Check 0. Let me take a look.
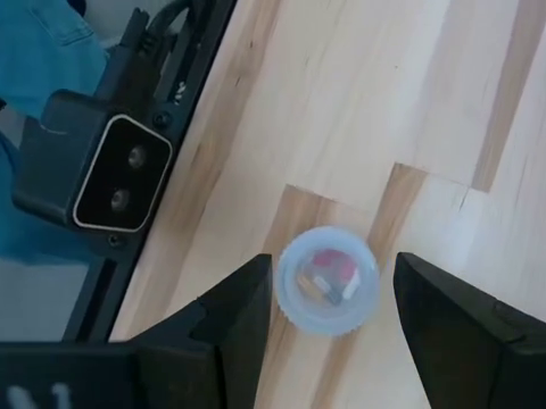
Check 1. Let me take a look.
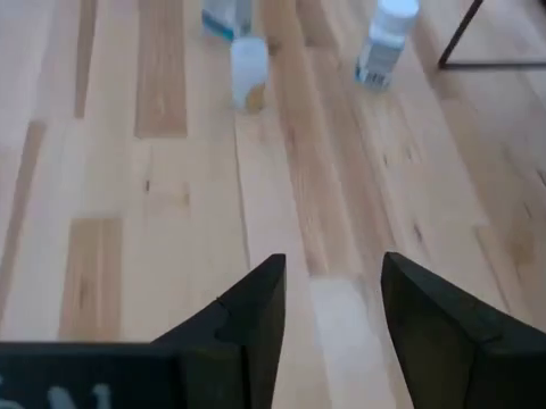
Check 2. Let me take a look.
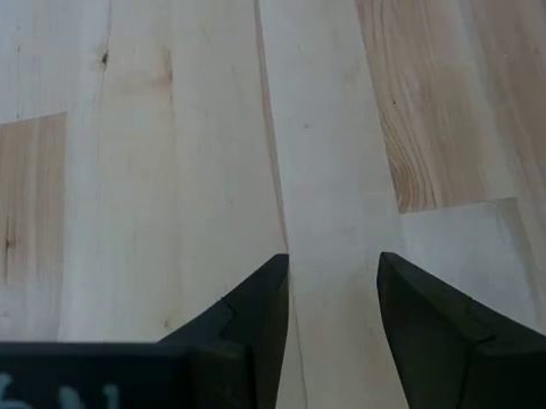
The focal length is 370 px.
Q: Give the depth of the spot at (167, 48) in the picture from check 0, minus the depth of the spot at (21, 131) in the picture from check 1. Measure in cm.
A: -16.9
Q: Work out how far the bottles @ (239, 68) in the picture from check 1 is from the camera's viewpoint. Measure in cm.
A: 31.8
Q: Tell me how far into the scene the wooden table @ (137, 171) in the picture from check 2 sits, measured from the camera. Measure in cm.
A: 16.3
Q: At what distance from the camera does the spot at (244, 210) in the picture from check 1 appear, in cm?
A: 31.1
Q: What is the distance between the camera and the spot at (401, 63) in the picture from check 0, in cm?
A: 16.8
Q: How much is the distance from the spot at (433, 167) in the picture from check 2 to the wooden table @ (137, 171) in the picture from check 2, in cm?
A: 12.3
